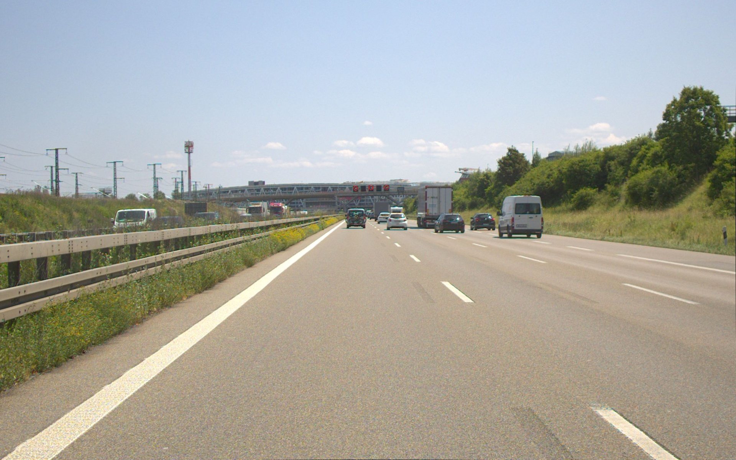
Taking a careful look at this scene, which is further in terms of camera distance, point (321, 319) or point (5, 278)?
point (321, 319)

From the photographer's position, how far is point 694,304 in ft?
69.9

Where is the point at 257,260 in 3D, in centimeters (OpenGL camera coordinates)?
(-287, -94, -3496)

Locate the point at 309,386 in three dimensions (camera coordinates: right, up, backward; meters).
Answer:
(-0.48, -1.40, -11.43)

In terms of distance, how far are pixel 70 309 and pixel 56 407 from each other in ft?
12.8

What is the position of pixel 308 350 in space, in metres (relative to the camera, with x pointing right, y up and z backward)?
(-0.62, -1.35, -14.22)

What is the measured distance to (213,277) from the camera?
979 inches

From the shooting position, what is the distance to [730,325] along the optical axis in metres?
17.7

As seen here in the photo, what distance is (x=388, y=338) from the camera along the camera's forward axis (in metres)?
15.7

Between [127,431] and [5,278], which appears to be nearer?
[127,431]

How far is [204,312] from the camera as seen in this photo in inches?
753

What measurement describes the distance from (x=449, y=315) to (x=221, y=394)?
28.3ft

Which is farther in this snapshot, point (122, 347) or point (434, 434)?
point (122, 347)

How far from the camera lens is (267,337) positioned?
15.7 metres

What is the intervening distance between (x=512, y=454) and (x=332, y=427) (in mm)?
1502

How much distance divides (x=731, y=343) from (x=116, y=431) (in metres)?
8.61

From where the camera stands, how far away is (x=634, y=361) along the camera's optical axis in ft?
43.9

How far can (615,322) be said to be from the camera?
1801 centimetres

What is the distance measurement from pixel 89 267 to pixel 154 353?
4.39 m

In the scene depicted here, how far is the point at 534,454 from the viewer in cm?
837

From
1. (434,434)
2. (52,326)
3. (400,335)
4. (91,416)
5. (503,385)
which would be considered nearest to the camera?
(434,434)

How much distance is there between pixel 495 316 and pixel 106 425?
1046 cm

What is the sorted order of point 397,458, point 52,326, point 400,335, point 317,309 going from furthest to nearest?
point 317,309
point 400,335
point 52,326
point 397,458
